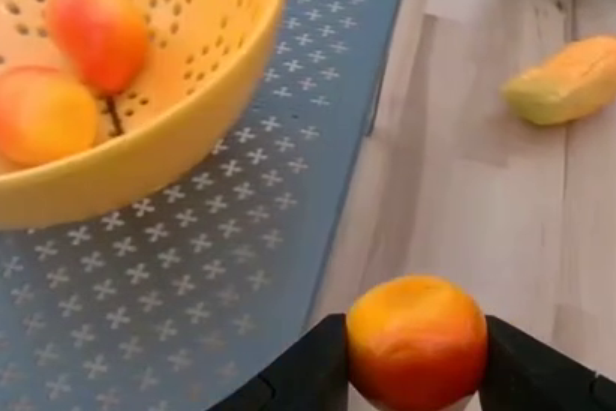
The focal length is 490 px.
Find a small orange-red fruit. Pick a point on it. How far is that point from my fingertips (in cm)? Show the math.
Where the fingertips would meet: pixel (414, 341), depth ≈ 11.0 cm
Small orange-red fruit: pixel (414, 347), depth ≈ 8.4 cm
Ahead = object depth - fingertip depth = 8.4 - 11.0 = -2.6 cm
Right of the fingertips ≈ -0.2 cm
Down from the fingertips ≈ -0.3 cm
Straight-line distance = √(ahead² + right² + down²) = √((-2.6)² + (-0.2)² + (-0.3)²) = 2.6 cm
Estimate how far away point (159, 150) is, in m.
0.11
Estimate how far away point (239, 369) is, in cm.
14.8
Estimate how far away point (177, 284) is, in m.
0.16
